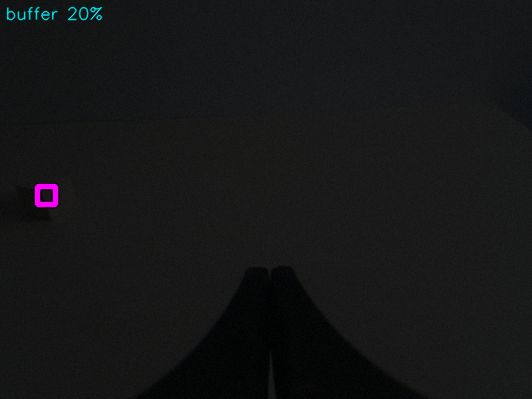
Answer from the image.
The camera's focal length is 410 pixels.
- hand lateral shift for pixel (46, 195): 22.8 cm to the left.
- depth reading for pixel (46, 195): 43.7 cm.
